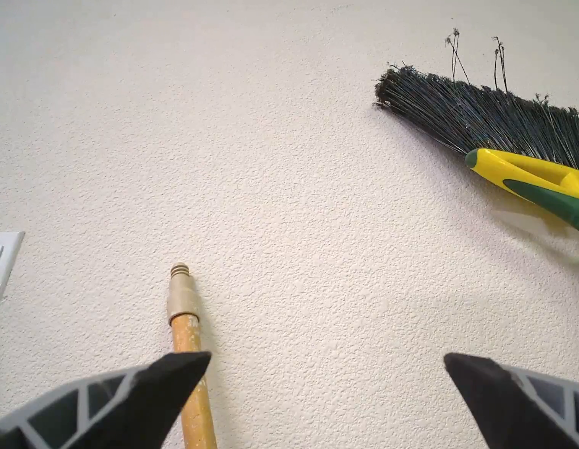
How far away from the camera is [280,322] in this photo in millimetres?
372

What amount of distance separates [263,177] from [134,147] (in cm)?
19.0

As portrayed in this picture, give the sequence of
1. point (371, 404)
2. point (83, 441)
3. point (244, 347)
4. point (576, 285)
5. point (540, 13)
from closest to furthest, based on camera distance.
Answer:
1. point (83, 441)
2. point (371, 404)
3. point (244, 347)
4. point (576, 285)
5. point (540, 13)

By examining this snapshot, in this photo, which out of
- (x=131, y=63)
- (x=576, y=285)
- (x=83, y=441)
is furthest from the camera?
(x=131, y=63)

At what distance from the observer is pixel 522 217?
43.8cm

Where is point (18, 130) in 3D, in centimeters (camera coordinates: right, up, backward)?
(-42.0, 14.9, -55.6)

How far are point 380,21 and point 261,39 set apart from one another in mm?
238

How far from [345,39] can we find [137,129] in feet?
1.298

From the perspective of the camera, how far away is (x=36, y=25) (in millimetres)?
761

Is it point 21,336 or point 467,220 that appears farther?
point 467,220

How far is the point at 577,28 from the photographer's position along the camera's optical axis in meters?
0.745

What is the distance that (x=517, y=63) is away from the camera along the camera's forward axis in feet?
2.102

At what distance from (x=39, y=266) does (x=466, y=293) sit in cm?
48.6

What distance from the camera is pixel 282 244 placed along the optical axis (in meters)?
0.426

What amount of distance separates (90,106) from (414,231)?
51.8 cm

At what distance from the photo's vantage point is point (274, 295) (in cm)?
39.0

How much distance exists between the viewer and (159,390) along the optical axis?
86 millimetres

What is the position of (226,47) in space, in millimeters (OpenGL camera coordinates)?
(-111, 310, -659)

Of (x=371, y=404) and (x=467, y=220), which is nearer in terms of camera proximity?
(x=371, y=404)

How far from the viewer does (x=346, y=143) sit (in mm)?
517

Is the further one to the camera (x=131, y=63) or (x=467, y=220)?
(x=131, y=63)

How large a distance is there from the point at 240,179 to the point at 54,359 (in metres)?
0.290

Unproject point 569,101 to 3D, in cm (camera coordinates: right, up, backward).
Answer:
(48.5, 22.4, -57.9)
